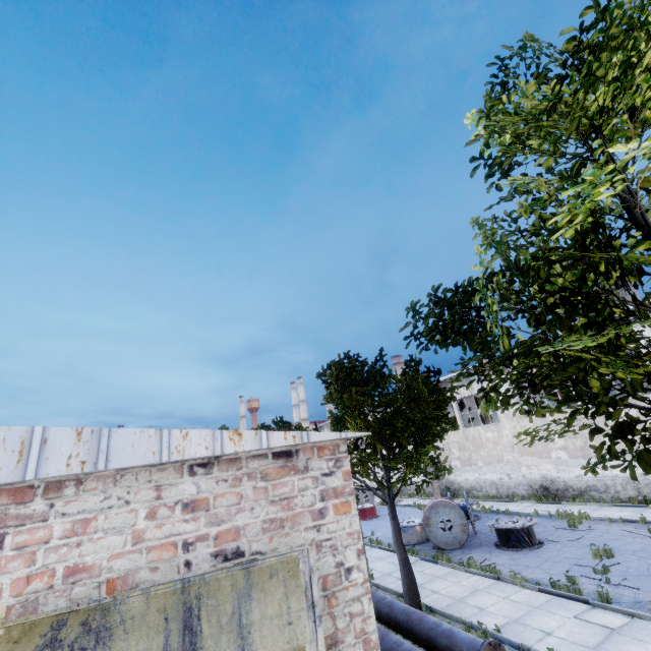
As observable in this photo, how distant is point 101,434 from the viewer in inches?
127

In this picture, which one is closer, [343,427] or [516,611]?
[516,611]

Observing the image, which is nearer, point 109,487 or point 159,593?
point 159,593

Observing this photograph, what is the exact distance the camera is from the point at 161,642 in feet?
9.16

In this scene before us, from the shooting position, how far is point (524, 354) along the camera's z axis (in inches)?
194

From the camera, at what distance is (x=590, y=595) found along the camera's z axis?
950 cm

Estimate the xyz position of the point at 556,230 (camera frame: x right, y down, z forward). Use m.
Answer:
(3.90, -1.60, 5.48)

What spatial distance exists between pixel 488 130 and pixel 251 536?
7180 millimetres

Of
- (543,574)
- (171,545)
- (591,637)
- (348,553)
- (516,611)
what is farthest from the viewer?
(543,574)

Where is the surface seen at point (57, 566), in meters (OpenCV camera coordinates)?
(-2.40, 2.15, 2.91)

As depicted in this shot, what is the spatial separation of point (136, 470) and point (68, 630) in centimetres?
124

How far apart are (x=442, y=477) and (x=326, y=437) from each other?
30.0m

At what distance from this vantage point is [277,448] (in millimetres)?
4145

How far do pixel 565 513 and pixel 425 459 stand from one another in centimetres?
1368

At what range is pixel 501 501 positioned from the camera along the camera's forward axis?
2394 cm

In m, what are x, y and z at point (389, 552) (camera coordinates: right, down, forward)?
(3.22, 11.51, 16.48)

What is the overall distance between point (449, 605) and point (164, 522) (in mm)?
11159

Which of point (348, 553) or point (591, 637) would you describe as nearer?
point (348, 553)

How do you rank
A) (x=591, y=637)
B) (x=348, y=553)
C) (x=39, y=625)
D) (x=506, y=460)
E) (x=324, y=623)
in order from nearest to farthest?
(x=39, y=625)
(x=324, y=623)
(x=348, y=553)
(x=591, y=637)
(x=506, y=460)

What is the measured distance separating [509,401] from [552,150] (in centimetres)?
414

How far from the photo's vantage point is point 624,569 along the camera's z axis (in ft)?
35.3

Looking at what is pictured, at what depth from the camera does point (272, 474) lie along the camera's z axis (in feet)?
13.1

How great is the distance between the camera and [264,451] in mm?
4066
